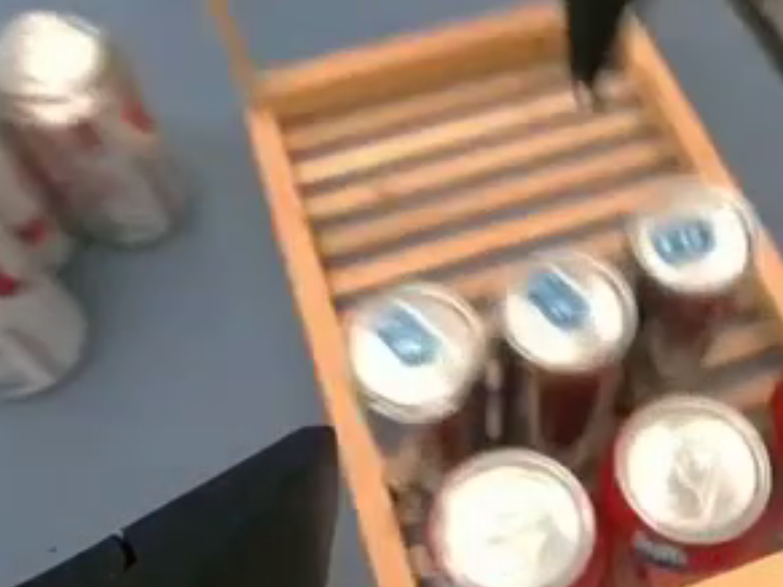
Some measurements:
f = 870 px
Prompt: Is the silver lid seen at (690, 448) more than 2 cm in width?
Response: Yes.

